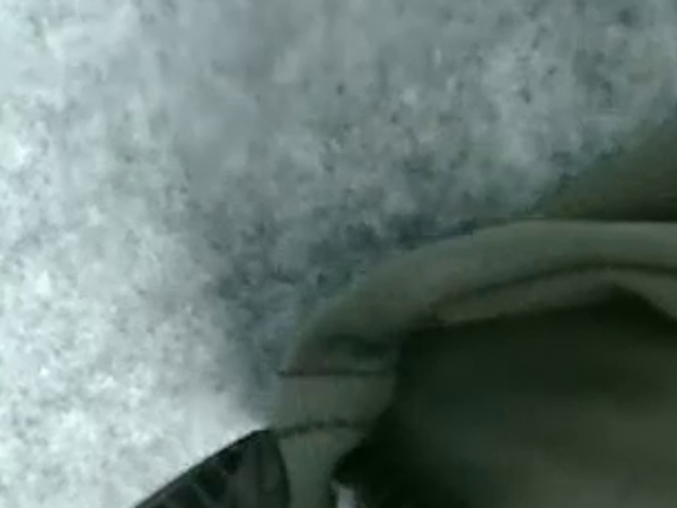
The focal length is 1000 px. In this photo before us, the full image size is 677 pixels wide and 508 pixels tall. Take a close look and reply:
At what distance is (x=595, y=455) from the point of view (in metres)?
0.117

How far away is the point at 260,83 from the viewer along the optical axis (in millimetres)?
116

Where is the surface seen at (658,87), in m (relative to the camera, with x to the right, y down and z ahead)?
(0.036, -0.018, 0.112)

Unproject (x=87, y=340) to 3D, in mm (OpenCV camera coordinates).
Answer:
(-32, 11, 128)

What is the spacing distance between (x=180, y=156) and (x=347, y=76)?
0.072 ft

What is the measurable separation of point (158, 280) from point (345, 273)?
0.077 feet

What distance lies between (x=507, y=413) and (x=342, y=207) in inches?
1.24

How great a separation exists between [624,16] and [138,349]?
0.232 ft

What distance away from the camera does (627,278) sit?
0.354 ft

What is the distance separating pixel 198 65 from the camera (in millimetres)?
117

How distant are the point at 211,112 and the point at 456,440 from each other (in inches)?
1.93

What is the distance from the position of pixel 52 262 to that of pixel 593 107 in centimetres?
6.8

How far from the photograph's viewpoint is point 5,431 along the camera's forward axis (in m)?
0.134

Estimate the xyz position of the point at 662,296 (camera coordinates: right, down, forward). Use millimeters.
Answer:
(36, 5, 109)

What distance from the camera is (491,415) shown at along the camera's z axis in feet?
0.390

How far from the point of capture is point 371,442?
4.93 inches

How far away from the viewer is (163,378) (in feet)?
0.424

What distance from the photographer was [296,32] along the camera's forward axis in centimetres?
11.4
